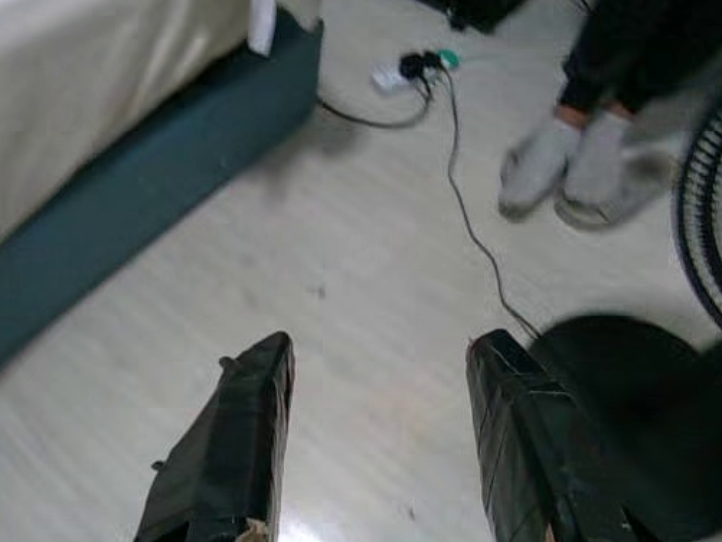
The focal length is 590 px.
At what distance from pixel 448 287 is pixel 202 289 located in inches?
15.57

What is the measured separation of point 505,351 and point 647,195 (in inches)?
44.60

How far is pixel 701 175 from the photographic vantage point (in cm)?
53.0

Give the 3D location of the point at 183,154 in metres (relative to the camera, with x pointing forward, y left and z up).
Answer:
(0.913, 0.280, 0.183)

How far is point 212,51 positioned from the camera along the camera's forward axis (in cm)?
82.1

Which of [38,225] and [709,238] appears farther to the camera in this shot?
[38,225]

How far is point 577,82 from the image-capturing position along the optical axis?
1.029 m

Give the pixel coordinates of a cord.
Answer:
(467, 221)

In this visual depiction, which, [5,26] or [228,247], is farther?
[228,247]

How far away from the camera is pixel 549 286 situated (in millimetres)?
979

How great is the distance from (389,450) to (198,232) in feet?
1.549

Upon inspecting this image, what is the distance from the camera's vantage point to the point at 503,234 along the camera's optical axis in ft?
3.372

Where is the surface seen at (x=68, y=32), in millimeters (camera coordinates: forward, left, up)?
(633, 324, 265)

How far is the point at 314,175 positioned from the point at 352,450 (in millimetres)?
497

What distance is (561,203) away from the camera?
1.086 metres

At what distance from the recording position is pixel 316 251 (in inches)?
38.32

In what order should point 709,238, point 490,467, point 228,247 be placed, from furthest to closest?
point 228,247 → point 709,238 → point 490,467

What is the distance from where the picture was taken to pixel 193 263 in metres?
0.941
